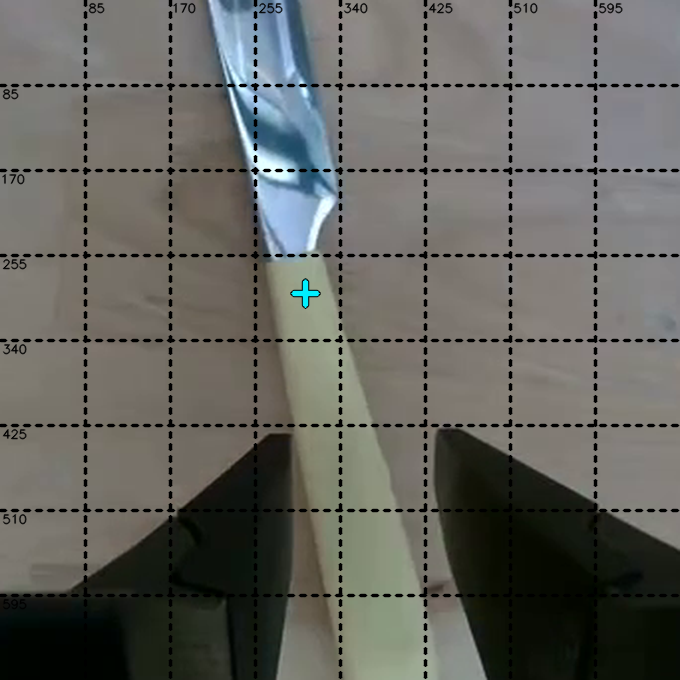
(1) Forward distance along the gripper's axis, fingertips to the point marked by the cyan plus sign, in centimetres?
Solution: 2.0
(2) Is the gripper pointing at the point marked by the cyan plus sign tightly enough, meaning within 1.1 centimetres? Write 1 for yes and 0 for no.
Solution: 0
